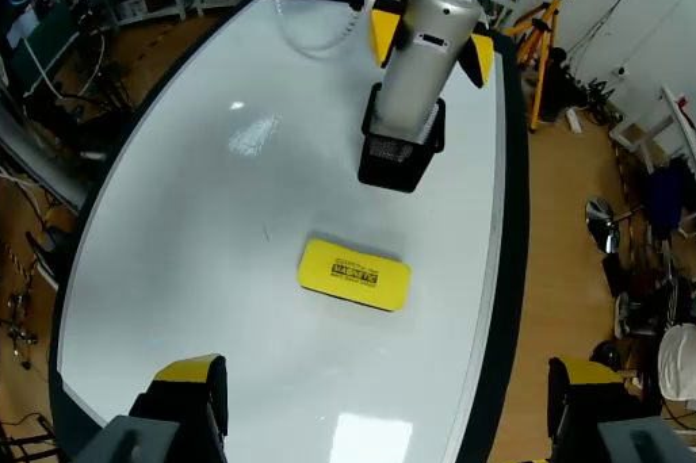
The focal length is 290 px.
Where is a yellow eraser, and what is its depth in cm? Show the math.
Location: (336, 271)
Edges: (301, 260), (406, 290)
Apparent size = √((406 − 301)² + (290 − 260)²) = 109 px
True size ≈ 10.8 cm
Depth = focal length × true size / apparent size = 290 × 10.8 / 109 = 28.7 cm
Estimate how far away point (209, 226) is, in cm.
29.0
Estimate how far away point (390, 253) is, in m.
0.32
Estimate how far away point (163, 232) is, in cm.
27.5
